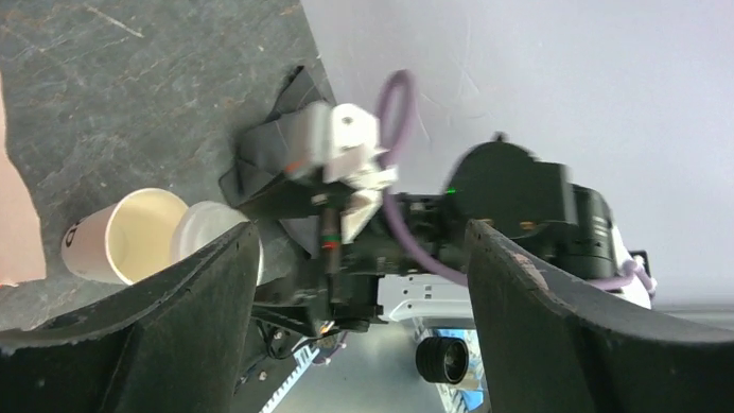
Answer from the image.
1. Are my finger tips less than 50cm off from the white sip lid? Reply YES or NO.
YES
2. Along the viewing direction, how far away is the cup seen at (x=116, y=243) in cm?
36.7cm
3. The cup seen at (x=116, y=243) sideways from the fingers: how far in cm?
Left: 19.8cm
